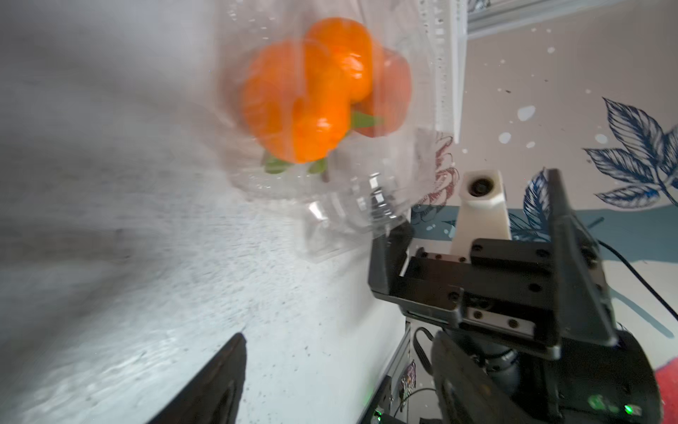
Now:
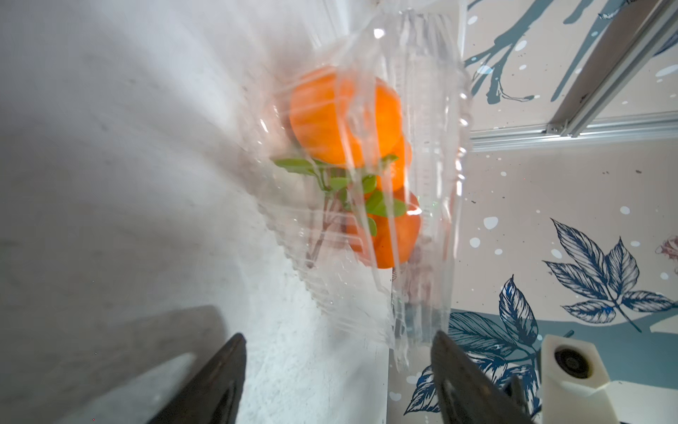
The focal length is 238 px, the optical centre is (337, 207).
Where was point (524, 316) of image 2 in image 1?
[546, 206]
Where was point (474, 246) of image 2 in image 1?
[503, 142]
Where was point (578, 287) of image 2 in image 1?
[620, 173]
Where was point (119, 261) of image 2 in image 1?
[117, 109]
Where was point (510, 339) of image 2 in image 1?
[531, 230]
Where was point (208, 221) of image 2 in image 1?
[182, 90]
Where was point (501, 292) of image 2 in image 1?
[528, 186]
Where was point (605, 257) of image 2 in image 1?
[664, 135]
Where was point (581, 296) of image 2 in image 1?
[621, 182]
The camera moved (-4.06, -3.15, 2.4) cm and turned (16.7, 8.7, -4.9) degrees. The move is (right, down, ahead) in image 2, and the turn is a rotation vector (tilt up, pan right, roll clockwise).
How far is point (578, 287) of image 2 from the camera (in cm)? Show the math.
Match in image 1: (620, 173)
Lens distortion: small
Without the rotation = (620, 173) rotated by (-16.7, -8.7, 4.9) degrees = (548, 263)
Shift in x = 548 − 578 = -30 px
Pixels from centre = 548 − 337 = 211 px
Depth = (focal length × move right − pixels from centre × move ahead) ÷ shift = (238 × (-4.06) − 211 × 2.4) ÷ (-30) = (-966.28 − 506.4) ÷ (-30) = -1472.68 ÷ (-30) = 49.1 cm
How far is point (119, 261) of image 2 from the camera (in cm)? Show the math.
Match in image 1: (117, 109)
Lens distortion: small
Without the rotation = (117, 109) rotated by (-16.7, -8.7, 4.9) degrees = (72, 154)
Shift in y = 154 − 261 = -107 px
Pixels from centre = 154 − 207 = -53 px
Depth = (focal length × move down − pixels from centre × move ahead) ÷ shift = (238 × (-3.15) − (-53) × 2.4) ÷ (-107) = (-749.7 − (-127.2)) ÷ (-107) = -622.5 ÷ (-107) = 5.8 cm
